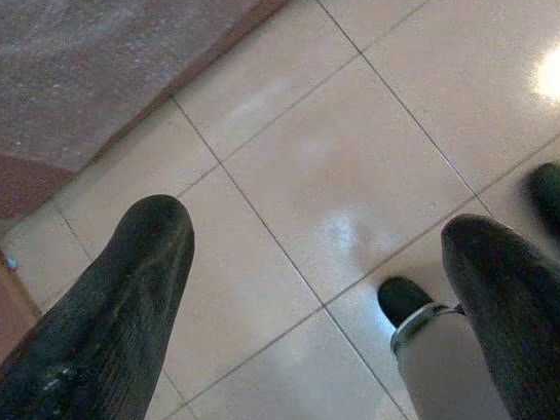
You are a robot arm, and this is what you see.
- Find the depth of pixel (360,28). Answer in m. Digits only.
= 0.659
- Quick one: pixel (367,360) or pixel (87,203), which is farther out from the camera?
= pixel (87,203)
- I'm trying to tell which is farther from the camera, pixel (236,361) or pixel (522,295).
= pixel (236,361)
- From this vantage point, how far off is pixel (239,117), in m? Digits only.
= 0.694
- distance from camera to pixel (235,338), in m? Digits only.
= 0.678
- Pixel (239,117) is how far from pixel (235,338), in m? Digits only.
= 0.365
